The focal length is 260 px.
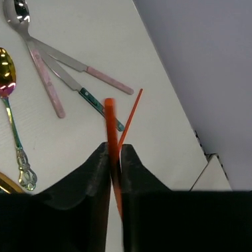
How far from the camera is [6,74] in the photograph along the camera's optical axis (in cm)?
35.0

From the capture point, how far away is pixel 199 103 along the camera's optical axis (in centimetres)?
68.9

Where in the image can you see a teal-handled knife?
[90,98]

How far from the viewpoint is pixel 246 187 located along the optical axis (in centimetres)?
73.3

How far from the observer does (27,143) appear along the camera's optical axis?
1.252ft

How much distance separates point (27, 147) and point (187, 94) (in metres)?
0.458

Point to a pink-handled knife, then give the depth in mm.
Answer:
[109,80], 501 mm

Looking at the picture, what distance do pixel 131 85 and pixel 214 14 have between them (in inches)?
9.55

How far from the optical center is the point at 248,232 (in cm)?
3.1

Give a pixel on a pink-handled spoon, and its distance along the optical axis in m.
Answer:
(26, 36), 0.404 m

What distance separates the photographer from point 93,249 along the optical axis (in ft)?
0.309

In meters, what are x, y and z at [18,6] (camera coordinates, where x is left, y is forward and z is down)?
(0.161, 0.381, -0.179)

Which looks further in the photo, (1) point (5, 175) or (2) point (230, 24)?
(2) point (230, 24)

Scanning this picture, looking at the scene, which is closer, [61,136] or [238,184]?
[61,136]

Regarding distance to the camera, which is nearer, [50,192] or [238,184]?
[50,192]

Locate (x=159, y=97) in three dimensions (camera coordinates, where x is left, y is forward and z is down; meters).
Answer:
(-0.079, 0.608, -0.067)

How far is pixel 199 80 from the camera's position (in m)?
0.657

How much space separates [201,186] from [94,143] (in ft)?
1.117

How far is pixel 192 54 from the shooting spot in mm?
636

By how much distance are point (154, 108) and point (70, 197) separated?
1.720 feet
